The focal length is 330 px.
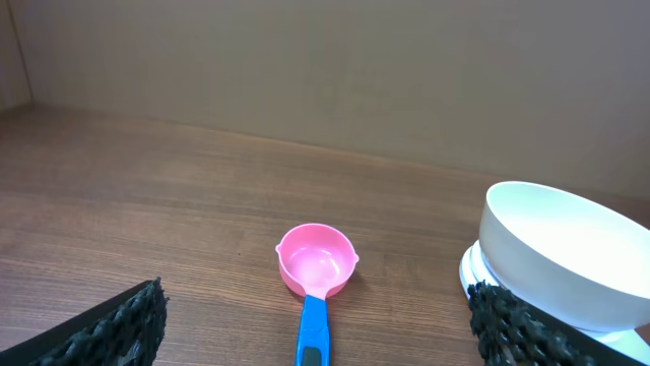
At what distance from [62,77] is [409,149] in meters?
0.648

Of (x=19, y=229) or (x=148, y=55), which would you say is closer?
(x=19, y=229)

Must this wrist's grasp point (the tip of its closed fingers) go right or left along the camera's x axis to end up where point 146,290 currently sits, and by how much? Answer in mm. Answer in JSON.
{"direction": "left", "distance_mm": 46}

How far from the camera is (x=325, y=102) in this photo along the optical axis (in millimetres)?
590

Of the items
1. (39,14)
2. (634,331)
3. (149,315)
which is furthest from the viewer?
(39,14)

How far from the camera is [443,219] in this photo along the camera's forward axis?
0.474 m

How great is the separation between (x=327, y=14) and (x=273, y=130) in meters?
0.220

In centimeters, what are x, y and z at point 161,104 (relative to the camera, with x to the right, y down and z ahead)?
(-30.2, -14.7, 60.5)

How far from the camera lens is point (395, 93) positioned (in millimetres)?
577

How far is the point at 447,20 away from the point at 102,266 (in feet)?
1.846

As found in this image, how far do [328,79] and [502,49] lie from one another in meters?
0.288

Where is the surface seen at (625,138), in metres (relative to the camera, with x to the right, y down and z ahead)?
(0.548, -0.083, 0.597)

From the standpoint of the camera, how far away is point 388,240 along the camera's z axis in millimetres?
409

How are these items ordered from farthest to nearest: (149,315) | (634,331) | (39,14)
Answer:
1. (39,14)
2. (634,331)
3. (149,315)

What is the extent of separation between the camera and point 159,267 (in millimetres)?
311

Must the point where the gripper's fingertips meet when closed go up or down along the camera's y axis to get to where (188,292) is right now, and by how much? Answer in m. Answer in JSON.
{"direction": "down", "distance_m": 0.063}

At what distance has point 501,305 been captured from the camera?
0.281 ft

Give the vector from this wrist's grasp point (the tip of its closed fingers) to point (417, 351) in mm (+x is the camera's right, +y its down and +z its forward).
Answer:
(80, 109, 185)

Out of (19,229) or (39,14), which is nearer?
(19,229)

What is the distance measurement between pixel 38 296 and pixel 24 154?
28.0cm

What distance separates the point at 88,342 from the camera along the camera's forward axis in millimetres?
66

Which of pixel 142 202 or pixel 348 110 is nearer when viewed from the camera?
pixel 142 202

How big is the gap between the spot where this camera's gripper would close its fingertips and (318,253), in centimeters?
25.3

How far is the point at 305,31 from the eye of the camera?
534mm

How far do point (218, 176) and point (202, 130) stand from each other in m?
0.170

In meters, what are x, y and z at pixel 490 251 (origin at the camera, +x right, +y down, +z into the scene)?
(0.153, 0.063, 0.306)

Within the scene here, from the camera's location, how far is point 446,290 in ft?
1.147
